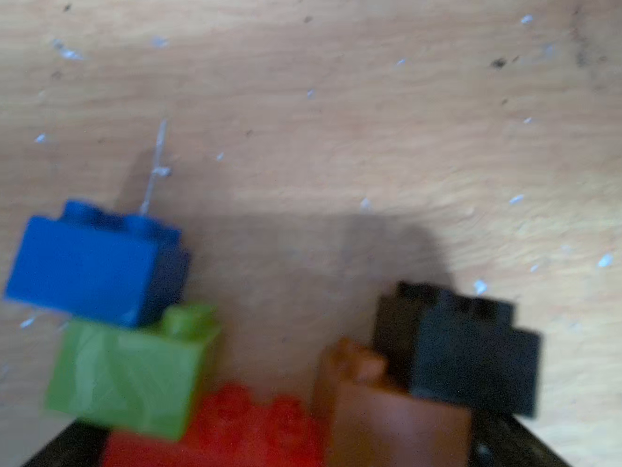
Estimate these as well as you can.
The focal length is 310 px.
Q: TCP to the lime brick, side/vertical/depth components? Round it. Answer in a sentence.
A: The displacement from the fingertips to the lime brick in the end-effector frame is 3 cm to the left, 3 cm up and 2 cm back.
